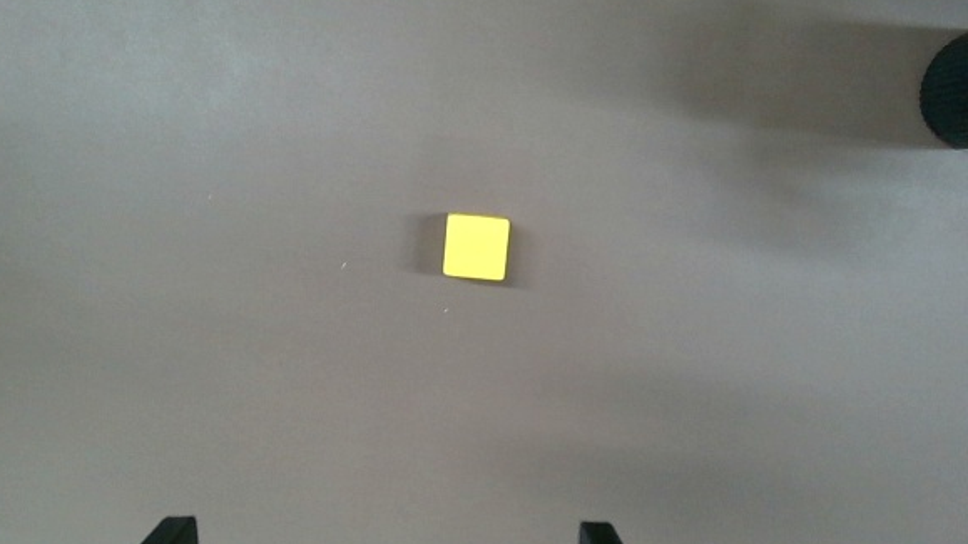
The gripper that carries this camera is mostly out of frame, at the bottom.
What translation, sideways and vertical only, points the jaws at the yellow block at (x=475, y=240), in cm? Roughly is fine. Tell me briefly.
Adjust 5 cm right and 7 cm up.

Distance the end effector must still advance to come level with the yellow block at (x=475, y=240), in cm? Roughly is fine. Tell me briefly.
37 cm.

